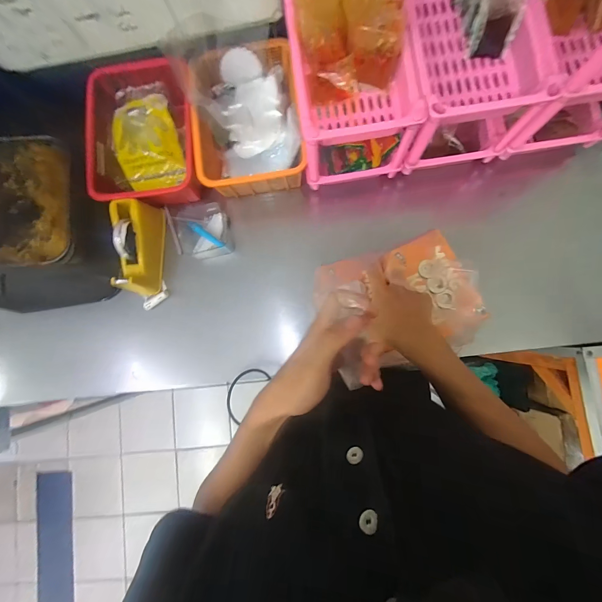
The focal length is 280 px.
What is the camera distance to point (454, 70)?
1.666 feet

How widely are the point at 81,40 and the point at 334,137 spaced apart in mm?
551

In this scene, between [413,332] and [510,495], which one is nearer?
[510,495]

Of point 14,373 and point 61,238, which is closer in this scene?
point 61,238

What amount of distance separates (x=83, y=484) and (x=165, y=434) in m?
0.593

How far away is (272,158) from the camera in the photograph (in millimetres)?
641

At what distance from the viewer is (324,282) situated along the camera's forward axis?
0.511 meters

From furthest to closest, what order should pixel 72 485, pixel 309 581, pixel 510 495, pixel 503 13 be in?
pixel 72 485 → pixel 503 13 → pixel 510 495 → pixel 309 581

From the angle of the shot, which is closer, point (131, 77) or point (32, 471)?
point (131, 77)

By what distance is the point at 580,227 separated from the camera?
0.688 metres

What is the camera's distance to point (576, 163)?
656 mm

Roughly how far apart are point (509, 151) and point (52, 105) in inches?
40.99

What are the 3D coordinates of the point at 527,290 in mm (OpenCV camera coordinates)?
(675, -33, 833)

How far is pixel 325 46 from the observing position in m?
0.496

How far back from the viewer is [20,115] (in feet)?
2.236

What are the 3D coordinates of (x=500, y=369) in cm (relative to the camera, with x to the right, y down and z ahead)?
(74.8, 25.6, 105.1)

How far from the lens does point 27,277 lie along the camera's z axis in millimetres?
723

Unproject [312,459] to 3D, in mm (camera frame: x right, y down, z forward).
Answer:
(10, 138, 243)

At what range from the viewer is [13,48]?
55.4 centimetres

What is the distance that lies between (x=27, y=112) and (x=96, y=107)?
234mm

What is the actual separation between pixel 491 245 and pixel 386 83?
0.609 m

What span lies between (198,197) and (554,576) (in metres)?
0.781

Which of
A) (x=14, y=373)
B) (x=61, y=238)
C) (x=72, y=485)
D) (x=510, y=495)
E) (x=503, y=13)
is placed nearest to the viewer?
(x=510, y=495)
